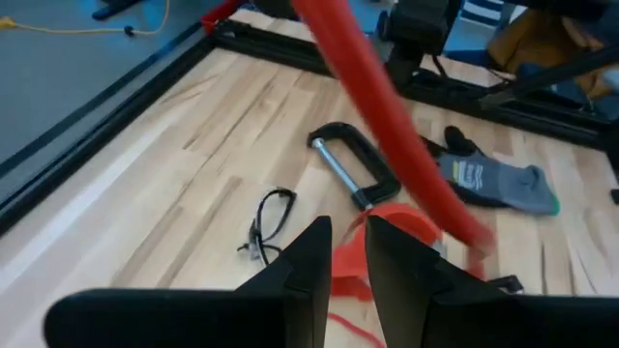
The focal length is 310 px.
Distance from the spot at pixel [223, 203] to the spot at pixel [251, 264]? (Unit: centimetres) About 8.9 cm
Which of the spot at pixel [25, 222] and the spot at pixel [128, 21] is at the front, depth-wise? The spot at pixel [25, 222]
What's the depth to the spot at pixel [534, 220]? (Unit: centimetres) About 41.1 cm
